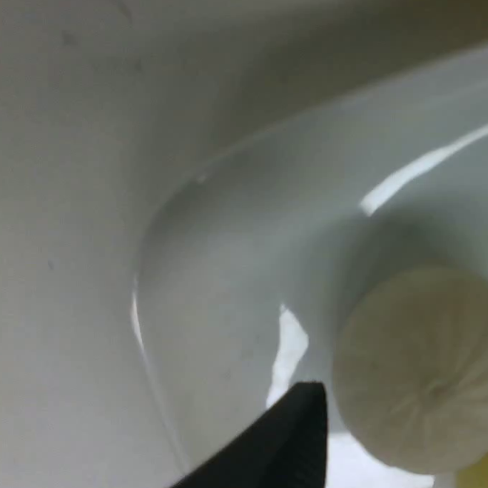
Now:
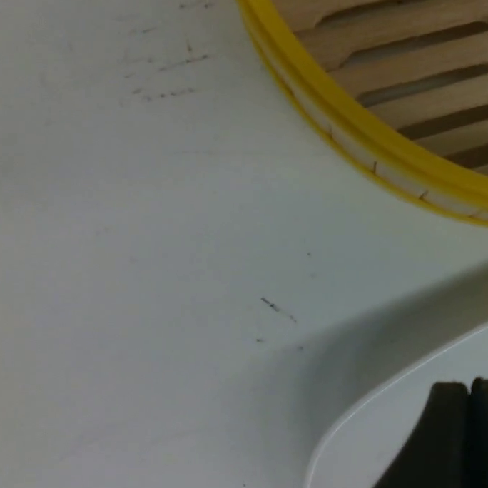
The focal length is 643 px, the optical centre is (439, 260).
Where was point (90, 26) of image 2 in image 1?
out of view
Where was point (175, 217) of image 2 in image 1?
out of view
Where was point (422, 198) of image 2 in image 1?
out of view
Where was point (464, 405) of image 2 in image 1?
on the gripper
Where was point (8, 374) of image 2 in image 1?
out of view
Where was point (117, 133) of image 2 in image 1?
out of view
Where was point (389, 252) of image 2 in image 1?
out of view
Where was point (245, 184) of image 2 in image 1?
out of view
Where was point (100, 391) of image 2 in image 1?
out of view
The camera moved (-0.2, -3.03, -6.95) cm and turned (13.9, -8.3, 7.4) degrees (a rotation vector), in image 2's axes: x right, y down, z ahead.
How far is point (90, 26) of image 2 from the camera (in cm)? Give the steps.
Same point in image 1: out of view, so can't triangulate
Depth ≈ 22.2 cm
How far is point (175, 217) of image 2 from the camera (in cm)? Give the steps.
Same point in image 1: out of view, so can't triangulate
Depth ≈ 22.5 cm
